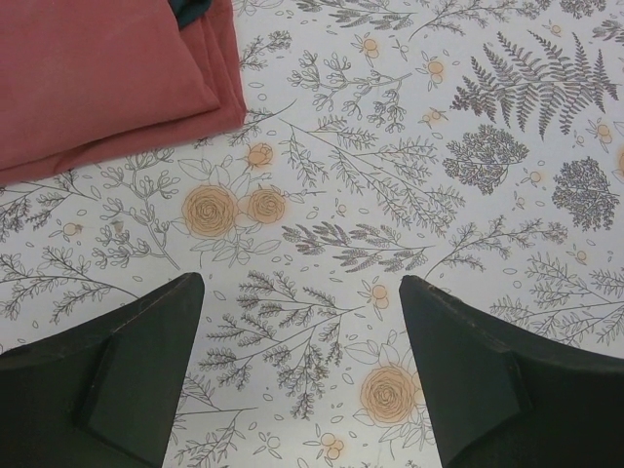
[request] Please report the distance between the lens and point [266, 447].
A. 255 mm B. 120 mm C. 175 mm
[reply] A
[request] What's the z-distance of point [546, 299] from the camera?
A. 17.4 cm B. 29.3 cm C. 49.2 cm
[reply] B
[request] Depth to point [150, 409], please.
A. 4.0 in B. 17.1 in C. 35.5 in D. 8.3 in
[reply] A
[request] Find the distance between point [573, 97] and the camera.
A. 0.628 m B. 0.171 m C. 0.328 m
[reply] C
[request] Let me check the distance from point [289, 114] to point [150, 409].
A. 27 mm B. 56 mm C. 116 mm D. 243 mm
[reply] D
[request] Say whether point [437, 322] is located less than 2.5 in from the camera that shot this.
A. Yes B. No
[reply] B
